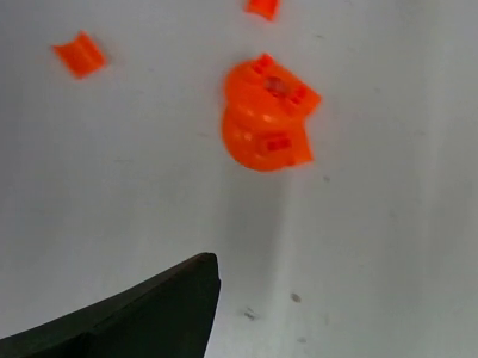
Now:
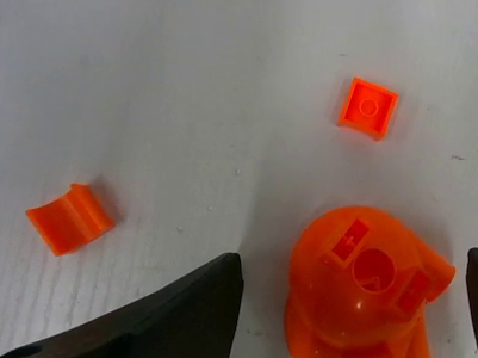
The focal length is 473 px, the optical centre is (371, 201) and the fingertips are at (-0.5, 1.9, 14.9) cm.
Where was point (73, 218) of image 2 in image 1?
[80, 57]
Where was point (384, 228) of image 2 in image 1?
[279, 66]
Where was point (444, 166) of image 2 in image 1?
[311, 40]
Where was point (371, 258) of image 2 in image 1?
[272, 81]
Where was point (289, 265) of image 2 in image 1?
[220, 93]
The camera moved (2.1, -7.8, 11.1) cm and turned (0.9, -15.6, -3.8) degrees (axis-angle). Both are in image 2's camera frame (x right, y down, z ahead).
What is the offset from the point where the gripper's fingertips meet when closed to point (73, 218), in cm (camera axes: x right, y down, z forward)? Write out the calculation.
Match in image 1: (80, 57)
Lens distortion: small
With the camera's turn undone = (80, 57) rotated by (-0.9, 15.6, 3.8) degrees = (244, 68)
Parallax in x = 244 - 73 = 171 px
Pixels from centre = 244 - 371 = -127 px
Depth = (focal length × move right - pixels from centre × move ahead) / parallax = (473 × 2.1 - (-127) × 11.1) / 171 = (993.3 - (-1409.7)) / 171 = 2403 / 171 = 14.1 cm
Right of the camera = (x - centre x) × depth / focal length = (73 - 371) × 14.1 / 473 = -8.9 cm
Down from the camera = (y - centre y) × depth / focal length = (218 - 201) × 14.1 / 473 = 0.5 cm
From the fingertips = (right, down, depth) - fingertips = (-8.9, 0.5, 14.1) - (-0.5, 1.9, 14.9) = (-8.4, -1.4, -0.8) cm
Between the fingers? no
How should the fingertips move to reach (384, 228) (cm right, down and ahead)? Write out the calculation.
Match in image 1: (279, 66)
Lens distortion: small
With the camera's turn undone = (279, 66) rotated by (-0.9, 15.6, 3.8) degrees = (418, 74)
Parallax in y = 74 - 228 = -154 px
Pixels from centre = 74 - 201 = -127 px
Depth = (focal length × move down - pixels from centre × move ahead) / parallax = (473 × (-7.8) - (-127) × 11.1) / (-154) = (-3689.4 - (-1409.7)) / (-154) = -2279.7 / (-154) = 14.8 cm
Right of the camera = (x - centre x) × depth / focal length = (384 - 371) × 14.8 / 473 = 0.4 cm
Down from the camera = (y - centre y) × depth / focal length = (228 - 201) × 14.8 / 473 = 0.8 cm
From the fingertips = (right, down, depth) - fingertips = (0.4, 0.8, 14.8) - (-0.5, 1.9, 14.9) = (0.9, -1.1, -0.1) cm
Between the fingers? maybe
